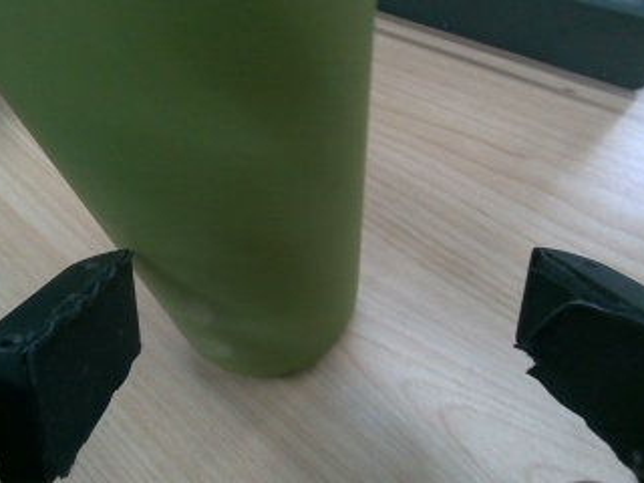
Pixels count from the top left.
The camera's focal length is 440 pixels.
### closest to cam between the surface at (526, 135) and the surface at (339, 214)? Use a full sentence.
Weighing the surface at (526, 135) against the surface at (339, 214) for camera distance, the nearer is the surface at (339, 214).

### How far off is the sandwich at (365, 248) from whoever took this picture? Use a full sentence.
I'd need a view that shows the sandwich, and this one doesn't.

### Say the depth of the bottle at (198, 159). Use a full sentence.
The picture puts the bottle at (198, 159) at a depth of 3.1 inches.

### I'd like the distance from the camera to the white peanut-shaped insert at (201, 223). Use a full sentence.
This image doesn't seem to have a white peanut-shaped insert in it.

